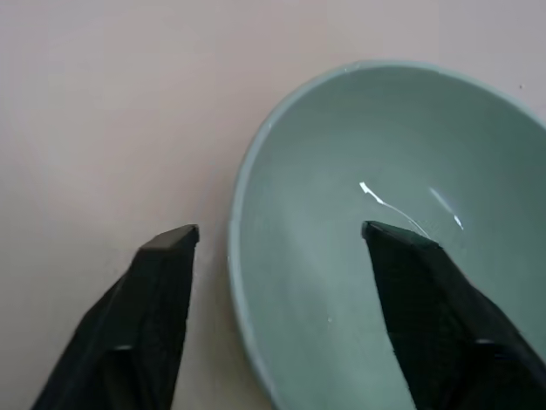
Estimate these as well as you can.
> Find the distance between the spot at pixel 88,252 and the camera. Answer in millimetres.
125
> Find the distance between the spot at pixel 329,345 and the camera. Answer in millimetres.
122
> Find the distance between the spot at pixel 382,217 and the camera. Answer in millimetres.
153
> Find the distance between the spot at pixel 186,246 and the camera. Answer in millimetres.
84
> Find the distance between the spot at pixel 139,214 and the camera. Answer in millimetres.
135
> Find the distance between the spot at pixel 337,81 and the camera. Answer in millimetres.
107
